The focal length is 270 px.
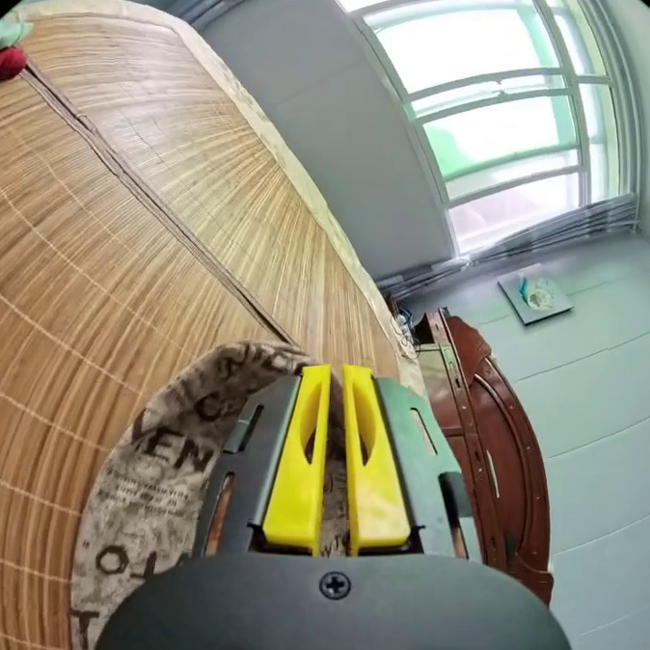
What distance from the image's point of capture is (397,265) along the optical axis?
2.635 meters

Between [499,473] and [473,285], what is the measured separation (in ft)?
6.290

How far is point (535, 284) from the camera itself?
216.7 centimetres

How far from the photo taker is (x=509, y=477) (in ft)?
3.984

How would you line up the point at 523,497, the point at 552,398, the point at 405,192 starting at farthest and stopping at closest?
the point at 405,192 → the point at 552,398 → the point at 523,497

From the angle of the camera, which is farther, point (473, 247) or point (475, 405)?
point (473, 247)

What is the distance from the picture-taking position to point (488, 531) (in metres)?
0.997

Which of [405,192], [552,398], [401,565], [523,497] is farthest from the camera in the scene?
[405,192]

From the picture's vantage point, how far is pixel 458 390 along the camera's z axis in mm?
1648

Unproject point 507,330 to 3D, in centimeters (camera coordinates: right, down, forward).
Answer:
(160.4, -1.1, 208.3)

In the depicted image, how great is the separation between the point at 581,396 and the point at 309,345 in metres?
2.131

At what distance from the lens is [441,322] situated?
219.1cm

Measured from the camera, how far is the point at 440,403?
1.611 meters

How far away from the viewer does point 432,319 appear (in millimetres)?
2248

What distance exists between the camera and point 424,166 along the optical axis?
1973 millimetres

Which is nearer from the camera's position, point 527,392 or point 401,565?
point 401,565

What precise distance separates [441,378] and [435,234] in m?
1.398

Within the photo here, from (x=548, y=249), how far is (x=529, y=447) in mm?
2094

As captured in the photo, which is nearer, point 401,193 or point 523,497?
point 523,497

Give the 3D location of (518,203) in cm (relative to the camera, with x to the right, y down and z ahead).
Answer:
(185.0, -127.7, 216.3)

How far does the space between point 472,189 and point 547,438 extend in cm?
217.7

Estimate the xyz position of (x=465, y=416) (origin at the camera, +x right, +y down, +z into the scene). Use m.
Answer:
(0.887, 0.546, 1.502)

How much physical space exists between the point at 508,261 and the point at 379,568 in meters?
3.095
